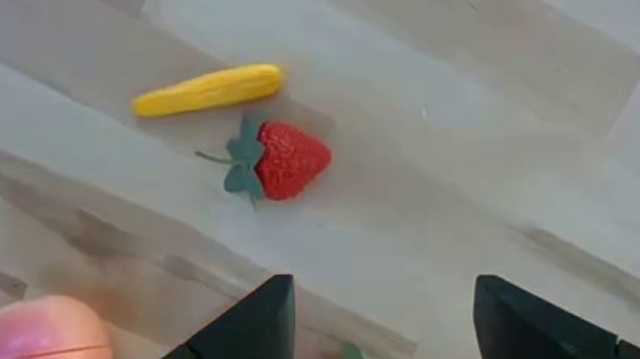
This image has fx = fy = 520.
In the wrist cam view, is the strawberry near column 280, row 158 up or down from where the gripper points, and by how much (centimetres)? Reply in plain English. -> About 0.2 cm up.
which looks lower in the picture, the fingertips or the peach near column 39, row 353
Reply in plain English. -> The peach near column 39, row 353 is lower in the picture.
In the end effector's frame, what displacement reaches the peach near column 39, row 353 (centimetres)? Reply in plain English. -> Estimate: 13.3 cm to the left, 7.0 cm down and 7.6 cm forward.
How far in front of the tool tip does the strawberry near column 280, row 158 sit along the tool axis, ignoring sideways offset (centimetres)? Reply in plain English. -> Something like 10.3 cm.
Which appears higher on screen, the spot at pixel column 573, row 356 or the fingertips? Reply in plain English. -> In the picture, the fingertips appear higher than the spot at pixel column 573, row 356.
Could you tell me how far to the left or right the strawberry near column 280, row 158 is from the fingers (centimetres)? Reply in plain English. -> My estimate is 3.7 cm to the left.
